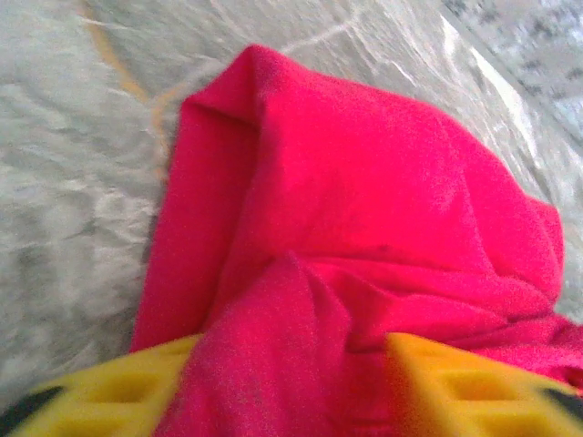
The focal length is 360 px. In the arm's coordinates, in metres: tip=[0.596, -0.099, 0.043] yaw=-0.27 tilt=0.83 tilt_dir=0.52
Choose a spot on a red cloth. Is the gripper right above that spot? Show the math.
Red cloth: pixel (334, 216)
Where the gripper would land: (262, 340)
Gap right in the image ≈ 0.015 m
Gap up in the image ≈ 0.036 m
Image right, in the arm's axes = (cos(yaw), sin(yaw)) = (cos(-0.27), sin(-0.27)) = (0.964, -0.267)
Image up, in the arm's axes = (-sin(yaw), cos(yaw)) = (0.267, 0.964)
Move = gap right · image right + gap up · image up = 0.015 · (0.964, -0.267) + 0.036 · (0.267, 0.964) = (0.024, 0.031) m
Target = tip + move = (0.596, -0.099) + (0.024, 0.031) = (0.620, -0.068) m
Length of the move = √(0.024² + 0.031²) = 0.039 m
Lined up (within 0.02 m)? 0.039 ≥ 0.02, so no
